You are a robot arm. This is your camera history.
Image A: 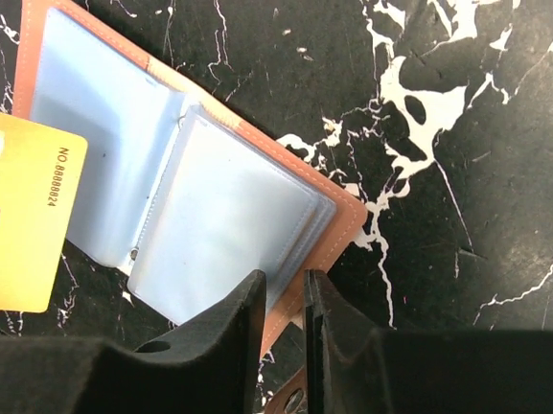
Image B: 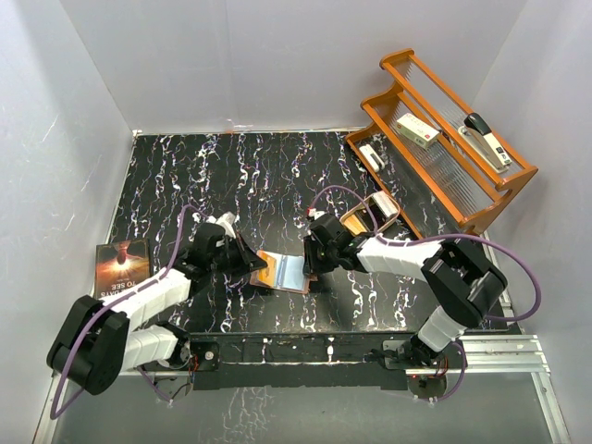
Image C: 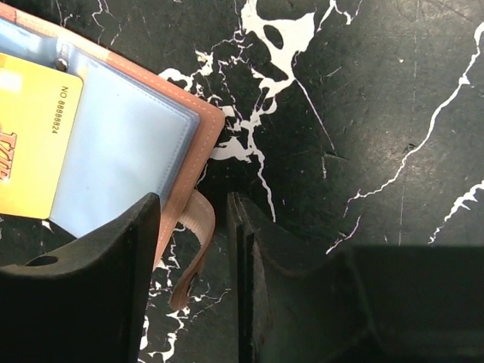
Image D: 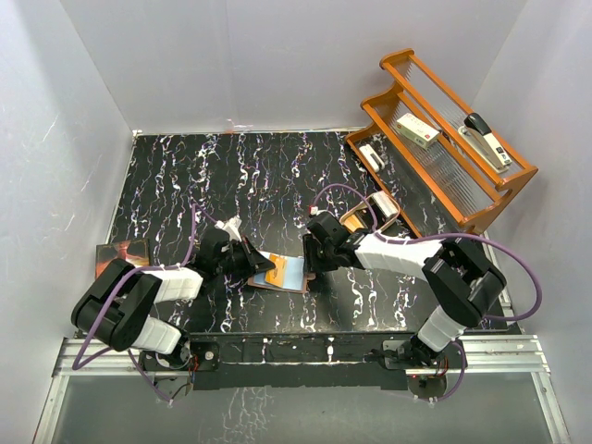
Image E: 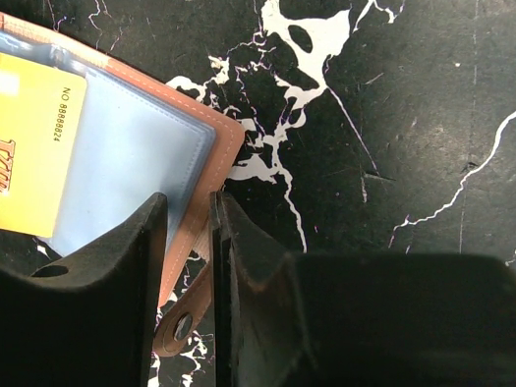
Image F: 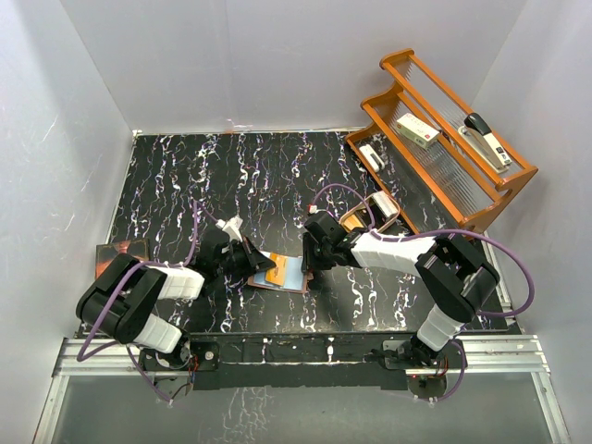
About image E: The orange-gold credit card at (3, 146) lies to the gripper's left.
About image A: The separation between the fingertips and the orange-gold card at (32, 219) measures 96 mm.
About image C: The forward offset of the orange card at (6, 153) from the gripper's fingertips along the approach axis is 21 mm.
